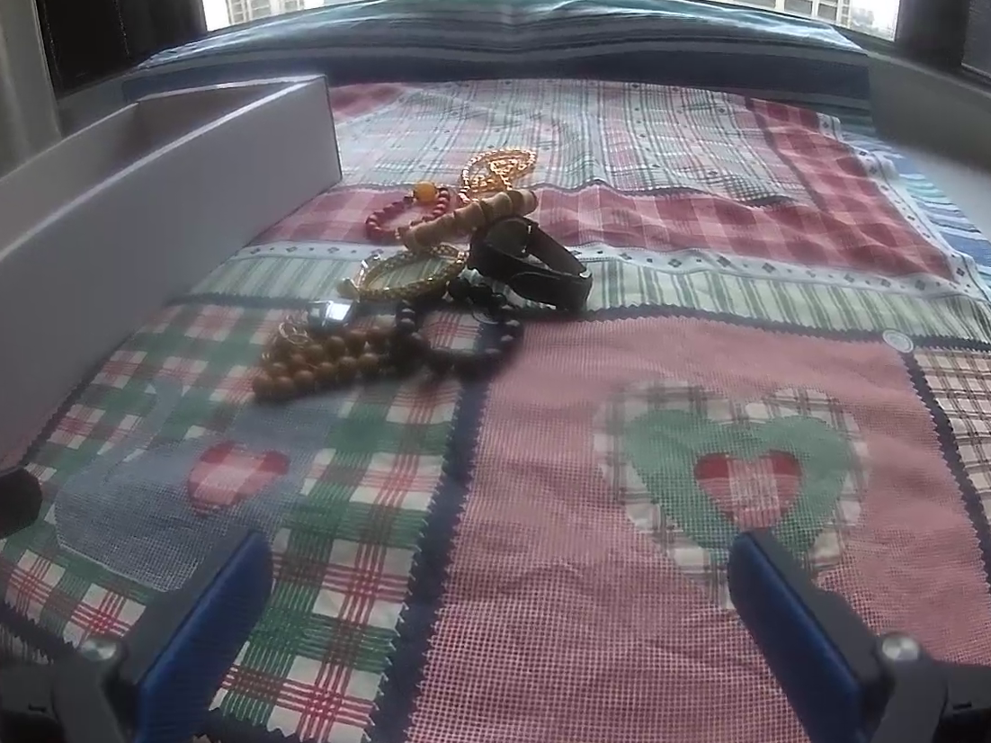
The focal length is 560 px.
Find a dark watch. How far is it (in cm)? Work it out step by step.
Position in the image: (514, 254)
Endpoints: (479, 233), (589, 292)
Apparent span = √((589 - 479)² + (292 - 233)²) = 125 px
Actual span ≈ 7.0 cm
Depth = focal length · actual span / apparent span = 560 · 7.0 / 125 = 31.4 cm
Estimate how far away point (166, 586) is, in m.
0.18
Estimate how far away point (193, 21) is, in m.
0.76
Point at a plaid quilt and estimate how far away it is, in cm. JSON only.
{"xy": [499, 651], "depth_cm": 16.1}
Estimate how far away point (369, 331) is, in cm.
28.0
